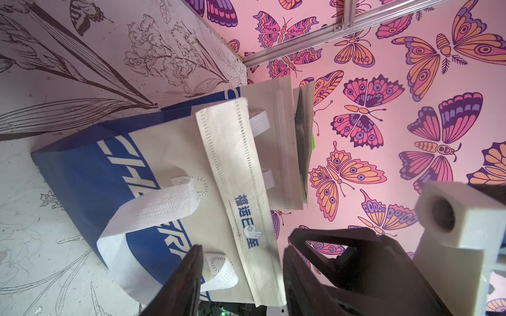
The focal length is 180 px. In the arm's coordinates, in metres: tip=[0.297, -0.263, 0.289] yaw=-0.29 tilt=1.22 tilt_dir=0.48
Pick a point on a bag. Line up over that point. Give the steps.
Bag: at (157, 182)
Spot straight below the gripper: (45, 225)
Error right in the image ≈ 0.008 m
Error up in the image ≈ 0.042 m
Image right, in the arm's axes = (cos(yaw), sin(yaw)) = (cos(-0.29), sin(-0.29)) = (0.958, -0.286)
Image up, in the arm's axes = (-sin(yaw), cos(yaw)) = (0.286, 0.958)
Move = error right × image right + error up × image up = 0.008 × (0.958, -0.286) + 0.042 × (0.286, 0.958) = (0.020, 0.038) m
Target = tip + move = (0.297, -0.263) + (0.020, 0.038) = (0.317, -0.225) m
Distance to move = √(0.020² + 0.038²) = 0.043 m
Lined up before moving (within 0.02 m)? 0.043 ≥ 0.02, so no
